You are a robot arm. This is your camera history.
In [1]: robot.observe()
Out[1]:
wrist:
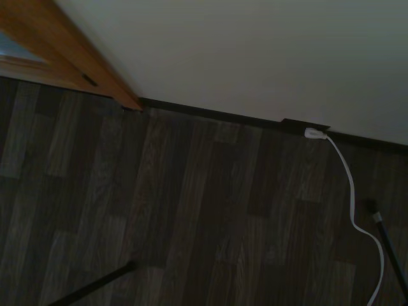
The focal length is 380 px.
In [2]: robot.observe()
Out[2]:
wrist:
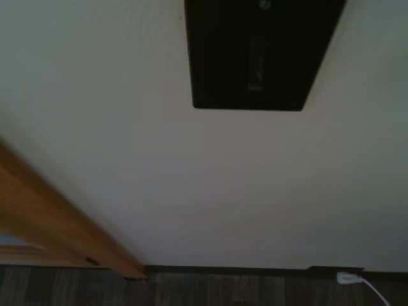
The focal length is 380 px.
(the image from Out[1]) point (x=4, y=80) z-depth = 4.5 feet
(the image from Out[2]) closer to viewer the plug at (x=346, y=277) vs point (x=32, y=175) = point (x=32, y=175)
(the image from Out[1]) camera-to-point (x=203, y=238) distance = 4.3 feet
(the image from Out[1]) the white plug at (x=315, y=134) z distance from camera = 4.0 feet
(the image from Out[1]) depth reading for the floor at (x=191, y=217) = 4.3 feet
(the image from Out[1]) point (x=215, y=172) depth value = 4.3 feet
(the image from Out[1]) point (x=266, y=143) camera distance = 4.4 feet
